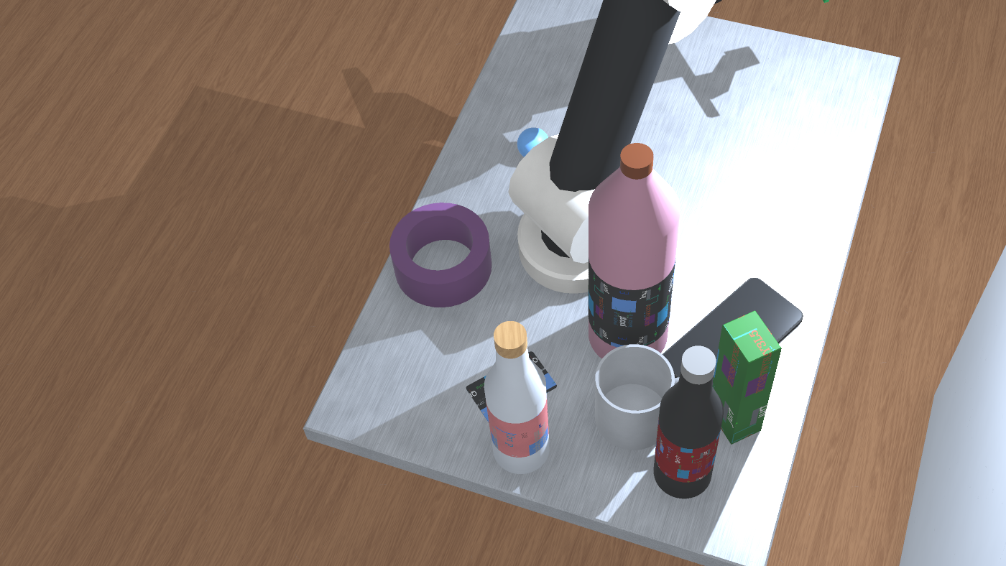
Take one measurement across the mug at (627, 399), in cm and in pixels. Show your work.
Actual size ≈ 10.9 cm
Edges: (612, 444), (647, 346)
Apparent size = √((647 − 612)² + (444 − 346)²) = 104 px
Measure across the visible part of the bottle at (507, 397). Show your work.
Actual size ≈ 5.8 cm
Edges: (486, 399), (546, 395)
Apparent size = √((546 − 486)² + (399 − 395)²) = 60 px
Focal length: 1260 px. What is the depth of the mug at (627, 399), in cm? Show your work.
Distance from the camera = focal length × actual size / apparent size = 1260 × 10.9 / 104 = 132.1 cm
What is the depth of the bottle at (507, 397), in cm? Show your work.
Distance from the camera = focal length × actual size / apparent size = 1260 × 5.8 / 60 = 121.8 cm
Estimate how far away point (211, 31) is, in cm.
281.8
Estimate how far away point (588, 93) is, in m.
1.266
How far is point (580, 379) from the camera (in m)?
1.375
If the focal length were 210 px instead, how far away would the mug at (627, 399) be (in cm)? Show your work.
Distance from the camera = focal length × actual size / apparent size = 210 × 10.9 / 104 = 22.0 cm
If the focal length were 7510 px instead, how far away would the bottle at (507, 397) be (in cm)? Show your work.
Distance from the camera = focal length × actual size / apparent size = 7510 × 5.8 / 60 = 726.0 cm
